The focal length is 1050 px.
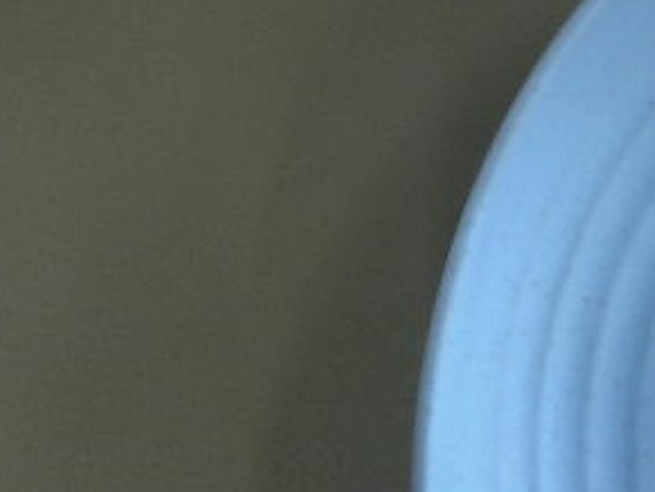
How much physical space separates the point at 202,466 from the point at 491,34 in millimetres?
86

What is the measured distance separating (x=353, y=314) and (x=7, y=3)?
0.255 ft

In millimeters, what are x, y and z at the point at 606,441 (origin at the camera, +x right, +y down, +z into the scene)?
(45, 31, 170)

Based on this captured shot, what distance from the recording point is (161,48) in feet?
0.579

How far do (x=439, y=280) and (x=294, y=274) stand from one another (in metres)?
0.024

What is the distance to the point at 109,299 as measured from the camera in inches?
6.97

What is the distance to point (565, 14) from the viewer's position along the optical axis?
17.5cm

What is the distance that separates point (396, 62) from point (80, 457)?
8.3cm

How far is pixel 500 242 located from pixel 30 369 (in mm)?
79

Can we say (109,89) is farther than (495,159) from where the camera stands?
Yes

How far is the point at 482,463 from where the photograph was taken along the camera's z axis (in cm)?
16.0

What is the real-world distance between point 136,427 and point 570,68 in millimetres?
90

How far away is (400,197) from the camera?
17.6cm

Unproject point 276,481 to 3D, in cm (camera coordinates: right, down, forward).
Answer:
(-0.8, 3.8, 17.7)

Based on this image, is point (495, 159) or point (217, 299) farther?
point (217, 299)

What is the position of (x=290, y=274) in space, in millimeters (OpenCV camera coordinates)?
(-6, 5, 176)

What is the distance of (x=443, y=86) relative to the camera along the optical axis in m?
0.176

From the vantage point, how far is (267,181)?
176 millimetres

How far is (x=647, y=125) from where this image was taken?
0.536 feet

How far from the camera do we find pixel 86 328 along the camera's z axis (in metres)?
0.177
